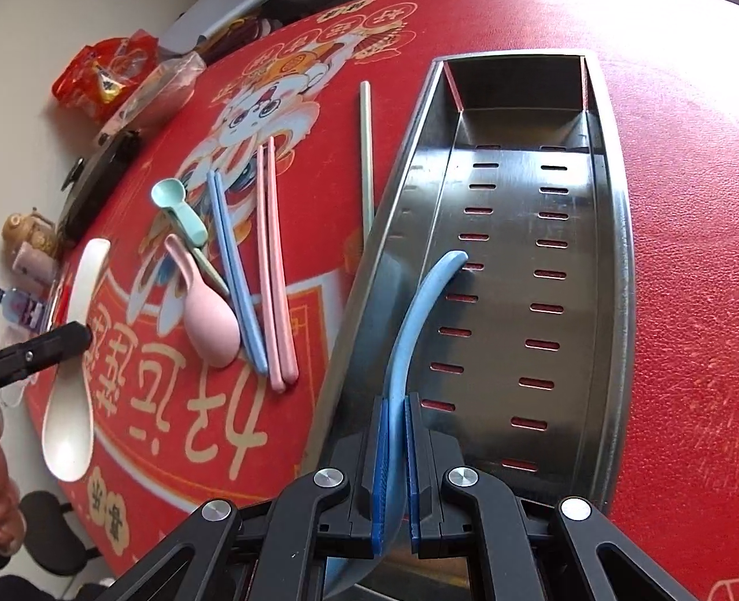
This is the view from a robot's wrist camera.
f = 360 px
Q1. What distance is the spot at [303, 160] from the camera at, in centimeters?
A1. 25.0 cm

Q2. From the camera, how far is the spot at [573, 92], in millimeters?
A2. 157 mm

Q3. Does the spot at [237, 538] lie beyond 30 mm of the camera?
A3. Yes

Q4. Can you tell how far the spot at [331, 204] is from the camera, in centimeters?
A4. 21.5 cm

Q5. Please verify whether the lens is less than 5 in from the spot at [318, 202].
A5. No

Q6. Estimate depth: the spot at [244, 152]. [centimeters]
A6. 30.4 cm

